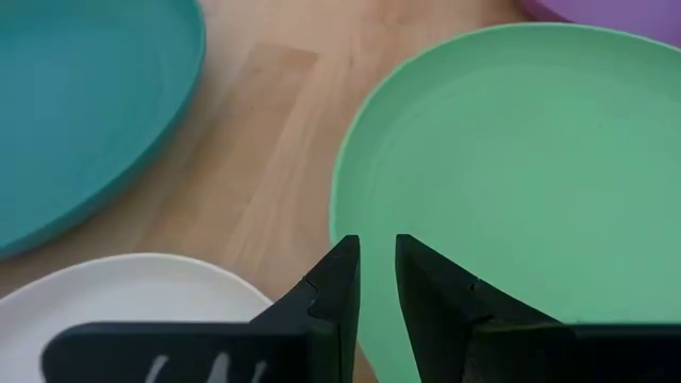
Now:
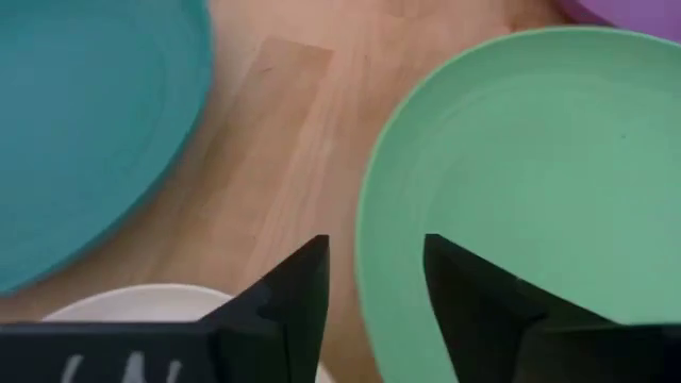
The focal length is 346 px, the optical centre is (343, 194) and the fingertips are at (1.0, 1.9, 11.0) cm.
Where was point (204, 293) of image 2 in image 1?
[189, 259]
